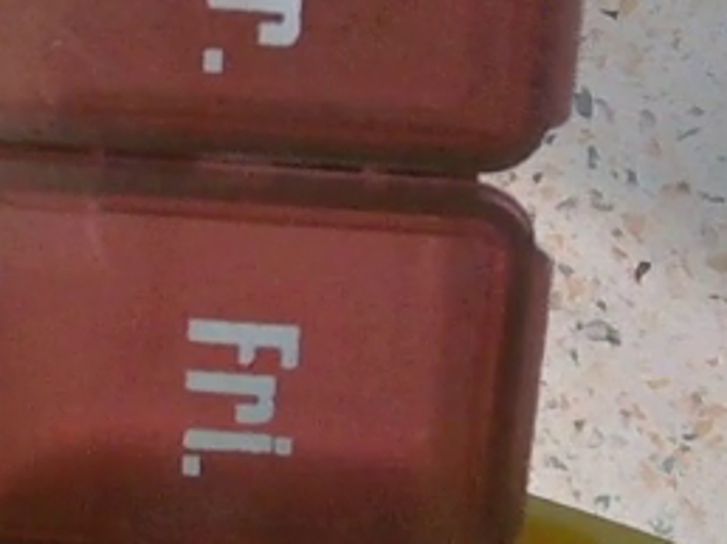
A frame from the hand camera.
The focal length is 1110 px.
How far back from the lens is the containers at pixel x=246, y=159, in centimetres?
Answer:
6.8 cm
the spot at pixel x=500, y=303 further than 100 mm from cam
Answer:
no
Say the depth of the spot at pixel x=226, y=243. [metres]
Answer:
0.068 m
